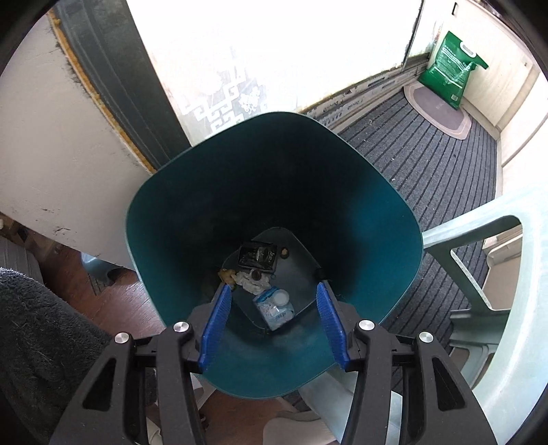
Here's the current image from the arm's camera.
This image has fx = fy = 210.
How far should the jaws open to grab the black packet?
Approximately 0.054 m.
Which is nearer to the camera, would you say: the dark teal trash bin or the white cap?
The dark teal trash bin.
What is the direct line distance between the black packet at (257,255) and the dark teal trash bin at (206,205)?
Approximately 0.171 m.
